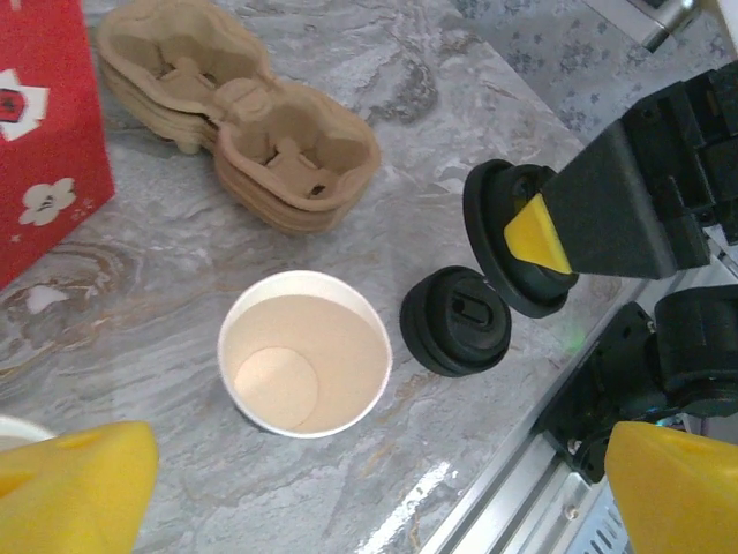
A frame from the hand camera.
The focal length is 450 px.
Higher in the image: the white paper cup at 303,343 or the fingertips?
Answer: the white paper cup at 303,343
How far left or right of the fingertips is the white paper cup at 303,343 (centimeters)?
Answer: 5 to the left
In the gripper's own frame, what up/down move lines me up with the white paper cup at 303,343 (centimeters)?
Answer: 11 down
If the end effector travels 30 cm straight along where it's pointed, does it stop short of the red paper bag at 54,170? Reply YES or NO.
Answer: NO
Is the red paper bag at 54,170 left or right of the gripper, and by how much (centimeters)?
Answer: 19 to the left
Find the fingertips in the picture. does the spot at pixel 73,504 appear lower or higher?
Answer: lower
